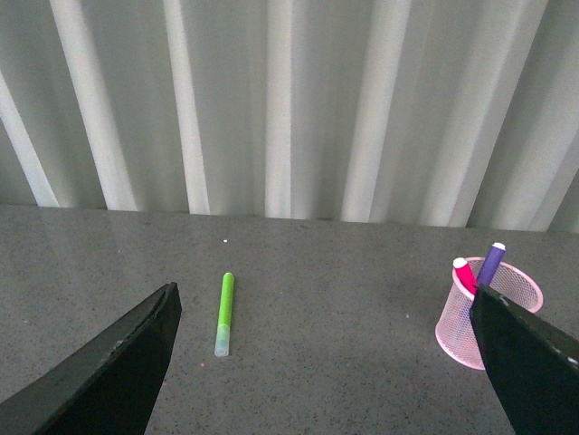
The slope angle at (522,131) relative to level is 86 deg.
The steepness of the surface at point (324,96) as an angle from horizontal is 88 deg.
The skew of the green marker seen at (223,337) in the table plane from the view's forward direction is 5 deg.
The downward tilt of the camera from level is 30 deg.
